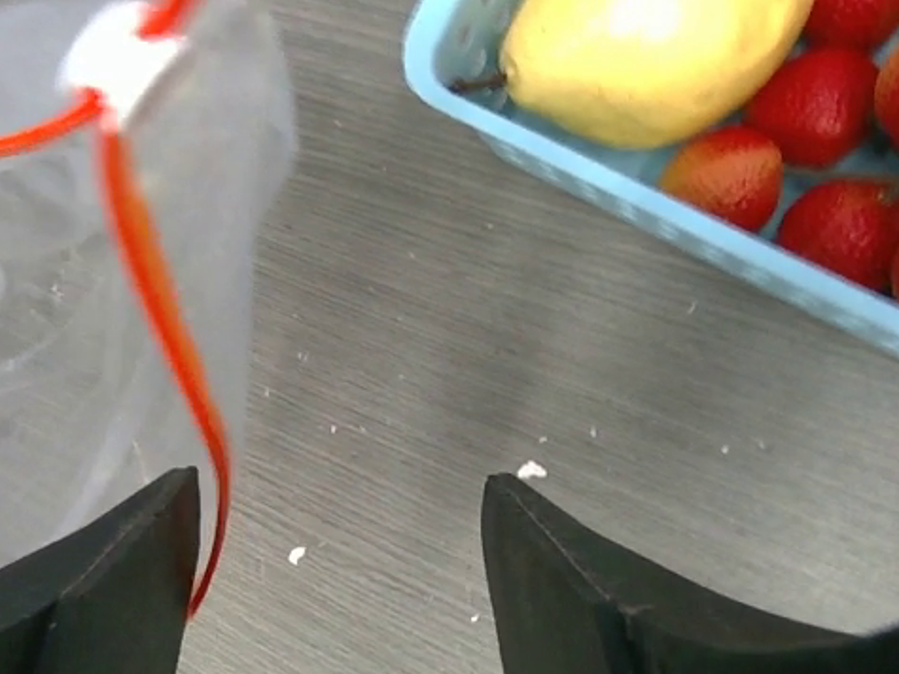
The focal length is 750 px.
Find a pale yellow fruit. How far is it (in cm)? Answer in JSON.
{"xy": [644, 38], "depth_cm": 20.2}
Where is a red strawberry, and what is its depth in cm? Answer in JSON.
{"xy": [816, 105], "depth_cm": 21.7}
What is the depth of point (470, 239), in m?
0.29
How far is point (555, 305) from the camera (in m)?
0.28
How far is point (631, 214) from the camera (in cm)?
24.3
